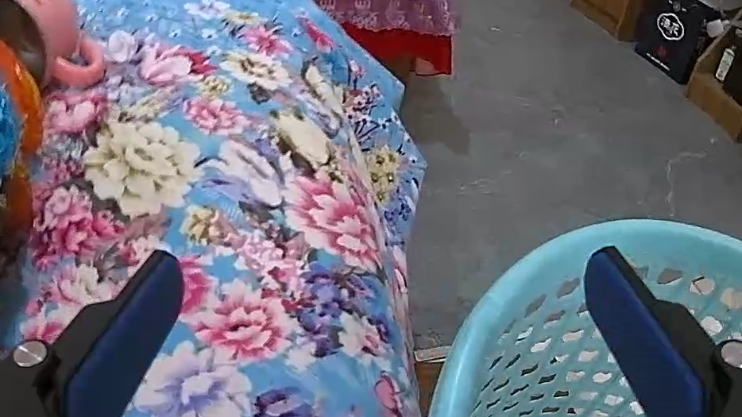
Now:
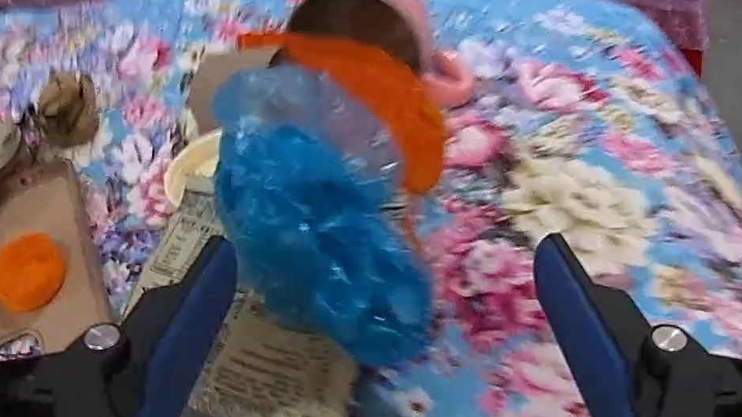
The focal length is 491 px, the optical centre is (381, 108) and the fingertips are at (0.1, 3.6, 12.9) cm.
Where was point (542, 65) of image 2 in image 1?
[169, 47]
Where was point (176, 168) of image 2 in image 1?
out of view
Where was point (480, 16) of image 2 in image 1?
[137, 9]
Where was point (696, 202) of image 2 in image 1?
[254, 153]
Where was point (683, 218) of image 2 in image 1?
[232, 167]
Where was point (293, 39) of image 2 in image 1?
out of view
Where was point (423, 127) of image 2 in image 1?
[25, 100]
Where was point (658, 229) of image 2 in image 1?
[200, 176]
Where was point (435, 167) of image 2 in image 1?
[38, 133]
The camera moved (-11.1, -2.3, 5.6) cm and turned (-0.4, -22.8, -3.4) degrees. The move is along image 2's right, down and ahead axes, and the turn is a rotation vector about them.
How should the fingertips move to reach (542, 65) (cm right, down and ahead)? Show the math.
Same point in image 1: (169, 47)
Lens distortion: too large to triangulate
Depth ≈ 29.5 cm
Right of the camera ≈ 10.1 cm
Down from the camera ≈ -2.7 cm
From the fingertips = (right, down, depth) - fingertips = (10.1, -2.7, 29.5) - (0.1, 3.6, 12.9) = (10.0, -6.3, 16.6) cm
Between the fingers? no
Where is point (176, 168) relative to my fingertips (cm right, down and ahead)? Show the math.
Same point in image 1: out of view, so can't triangulate
Depth ≈ 22.6 cm
Right of the camera ≈ -10.1 cm
Down from the camera ≈ 3.0 cm
From the fingertips = (right, down, depth) - fingertips = (-10.1, 3.0, 22.6) - (0.1, 3.6, 12.9) = (-10.2, -0.6, 9.7) cm
Between the fingers? no
